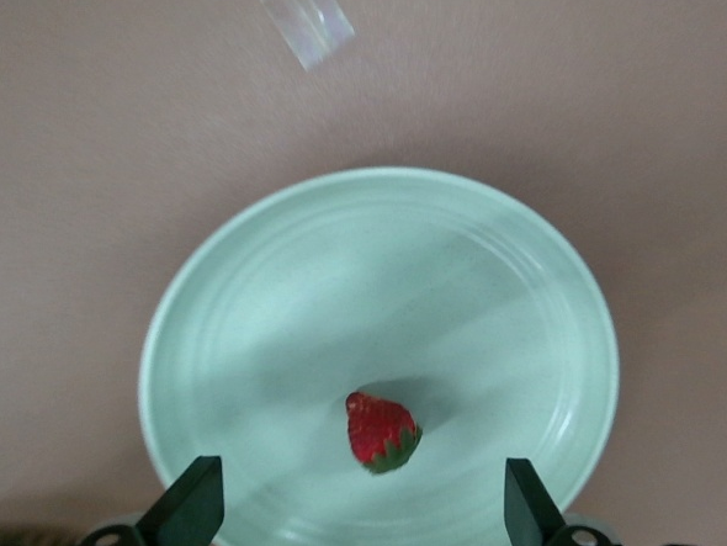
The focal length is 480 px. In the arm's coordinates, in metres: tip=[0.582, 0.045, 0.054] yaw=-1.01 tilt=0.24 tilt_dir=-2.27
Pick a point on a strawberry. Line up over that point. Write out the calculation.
Strawberry: pixel (382, 434)
Where the gripper would land: (363, 390)
Gap right in the picture ≈ 0.008 m
Gap up in the picture ≈ -0.011 m
Picture right, in the arm's axes = (cos(yaw), sin(yaw)) = (cos(-1.01), sin(-1.01)) = (0.532, -0.847)
Picture up, in the arm's axes = (-sin(yaw), cos(yaw)) = (0.847, 0.532)
Move = gap right × picture right + gap up × picture up = 0.008 × (0.532, -0.847) + (-0.011) × (0.847, 0.532) = (-0.005, -0.013) m
Target = tip + move = (0.582, 0.045) + (-0.005, -0.013) = (0.577, 0.032) m
Length of the move = √((-0.005)² + (-0.013)²) = 0.014 m
Lined up before moving (within 0.02 m)? 0.014 < 0.02, so yes
